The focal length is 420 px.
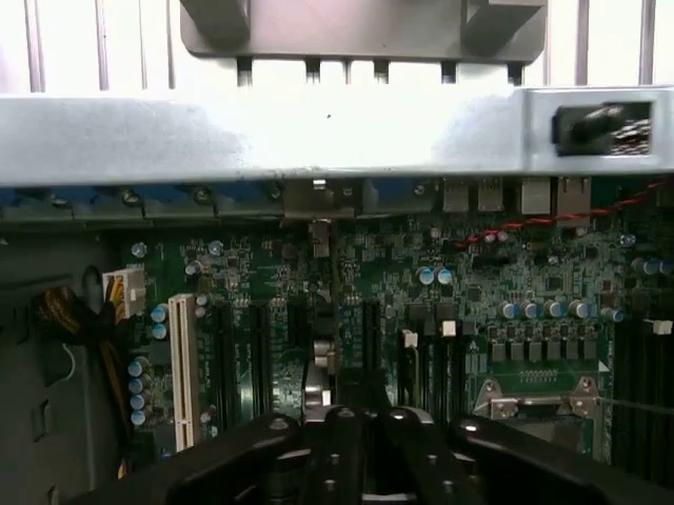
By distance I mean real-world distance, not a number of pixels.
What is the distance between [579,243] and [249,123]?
0.715 feet

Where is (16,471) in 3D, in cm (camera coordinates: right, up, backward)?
(-12.3, -8.2, -15.8)

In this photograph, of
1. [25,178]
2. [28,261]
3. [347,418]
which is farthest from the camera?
[28,261]

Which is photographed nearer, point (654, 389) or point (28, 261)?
point (28, 261)

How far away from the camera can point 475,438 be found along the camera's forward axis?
3.81 inches

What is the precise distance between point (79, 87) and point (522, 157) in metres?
0.26

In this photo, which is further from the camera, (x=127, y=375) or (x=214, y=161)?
(x=127, y=375)

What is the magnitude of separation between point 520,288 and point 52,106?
22.5cm

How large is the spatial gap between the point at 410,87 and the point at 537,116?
0.081 ft

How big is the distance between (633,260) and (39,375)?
30.2 cm

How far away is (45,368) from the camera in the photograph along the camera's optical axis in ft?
0.57

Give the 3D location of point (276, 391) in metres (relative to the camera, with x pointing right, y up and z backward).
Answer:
(-0.033, -0.075, -0.232)

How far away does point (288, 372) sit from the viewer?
0.23 meters

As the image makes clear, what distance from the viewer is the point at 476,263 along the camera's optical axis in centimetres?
22.7

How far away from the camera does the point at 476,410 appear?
0.767 feet

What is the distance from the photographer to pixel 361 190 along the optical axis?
0.12 m

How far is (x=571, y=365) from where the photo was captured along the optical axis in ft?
0.77

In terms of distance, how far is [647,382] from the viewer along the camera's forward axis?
9.22 inches

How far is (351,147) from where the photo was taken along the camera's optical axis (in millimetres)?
76

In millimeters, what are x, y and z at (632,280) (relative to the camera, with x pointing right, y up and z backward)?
(168, -13, -233)

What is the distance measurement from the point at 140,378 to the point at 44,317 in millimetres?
80

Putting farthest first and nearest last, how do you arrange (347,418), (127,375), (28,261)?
(127,375), (28,261), (347,418)

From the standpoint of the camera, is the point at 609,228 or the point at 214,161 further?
the point at 609,228
